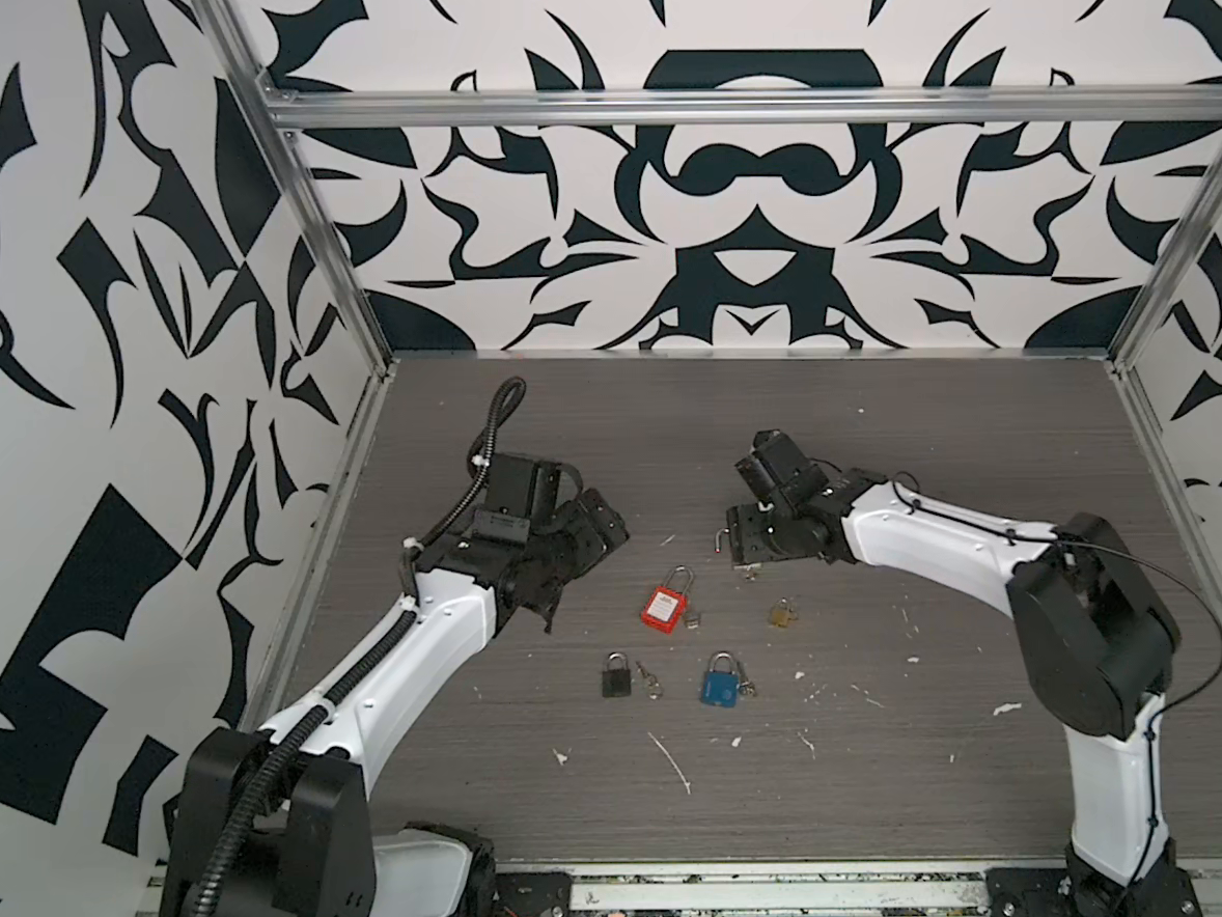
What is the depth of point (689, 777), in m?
0.842
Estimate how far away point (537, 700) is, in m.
0.901
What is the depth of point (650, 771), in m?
0.852
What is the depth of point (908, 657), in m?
0.932
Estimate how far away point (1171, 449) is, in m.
1.187
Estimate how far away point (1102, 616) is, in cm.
55.3
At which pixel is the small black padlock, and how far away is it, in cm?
(615, 678), 90.1 cm
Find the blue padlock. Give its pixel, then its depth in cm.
(721, 684), 90.5 cm
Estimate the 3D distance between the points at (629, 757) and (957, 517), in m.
0.467
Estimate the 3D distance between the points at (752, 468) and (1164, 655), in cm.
38.3
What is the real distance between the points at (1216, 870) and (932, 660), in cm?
33.3
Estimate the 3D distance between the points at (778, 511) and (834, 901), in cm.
38.2
